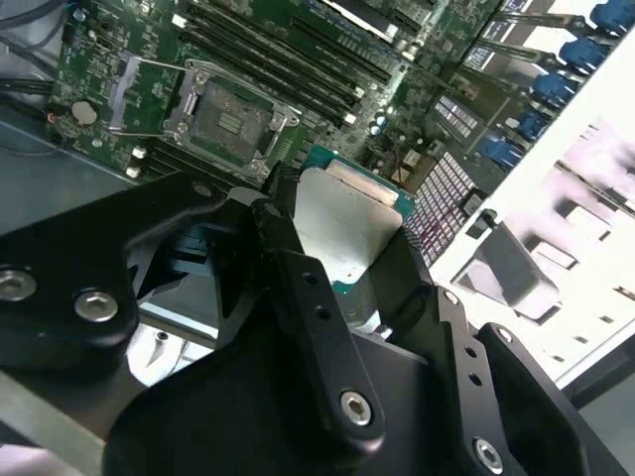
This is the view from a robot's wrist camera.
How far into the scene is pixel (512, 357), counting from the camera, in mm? 106
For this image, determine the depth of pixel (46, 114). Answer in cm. 35.2
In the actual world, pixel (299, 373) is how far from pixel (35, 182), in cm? 32.2
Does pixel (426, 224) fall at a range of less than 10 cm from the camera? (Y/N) N.
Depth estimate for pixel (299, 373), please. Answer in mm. 69
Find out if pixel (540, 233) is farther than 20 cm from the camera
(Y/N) Y.
